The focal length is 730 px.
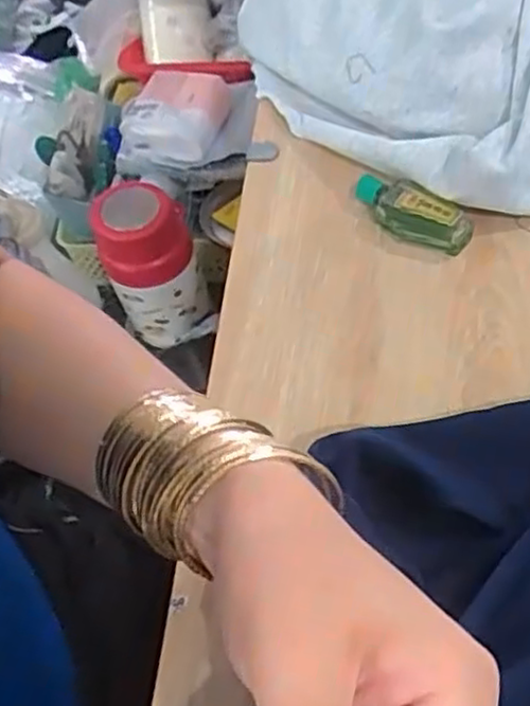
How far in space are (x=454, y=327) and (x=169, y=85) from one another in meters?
0.651

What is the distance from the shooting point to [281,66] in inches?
24.40

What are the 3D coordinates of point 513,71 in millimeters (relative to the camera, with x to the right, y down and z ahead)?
(173, -195, 490)

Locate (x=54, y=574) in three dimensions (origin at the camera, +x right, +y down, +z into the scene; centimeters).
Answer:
(-11.8, 12.8, 43.8)

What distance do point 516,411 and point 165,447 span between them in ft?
0.712

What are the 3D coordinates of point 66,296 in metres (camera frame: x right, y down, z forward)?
(-0.084, -0.024, 0.337)

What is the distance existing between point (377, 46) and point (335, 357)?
0.234 metres

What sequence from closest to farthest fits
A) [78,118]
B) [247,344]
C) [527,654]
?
[527,654] → [247,344] → [78,118]

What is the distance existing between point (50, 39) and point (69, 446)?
2051 mm

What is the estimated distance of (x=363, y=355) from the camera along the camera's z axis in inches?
17.79

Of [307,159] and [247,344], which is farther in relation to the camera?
[307,159]

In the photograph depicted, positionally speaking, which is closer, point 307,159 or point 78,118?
point 307,159

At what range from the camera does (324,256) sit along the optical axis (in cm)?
50.4

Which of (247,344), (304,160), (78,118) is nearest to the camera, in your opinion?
(247,344)

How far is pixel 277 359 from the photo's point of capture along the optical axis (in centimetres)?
46.2

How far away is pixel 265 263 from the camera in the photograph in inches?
20.39

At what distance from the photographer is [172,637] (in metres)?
0.367

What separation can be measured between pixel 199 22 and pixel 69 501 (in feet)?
2.581

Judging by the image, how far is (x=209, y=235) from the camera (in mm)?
909

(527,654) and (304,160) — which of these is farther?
(304,160)

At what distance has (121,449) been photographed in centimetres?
26.2

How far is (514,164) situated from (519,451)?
0.198m

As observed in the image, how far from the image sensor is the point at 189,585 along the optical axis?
37.6cm
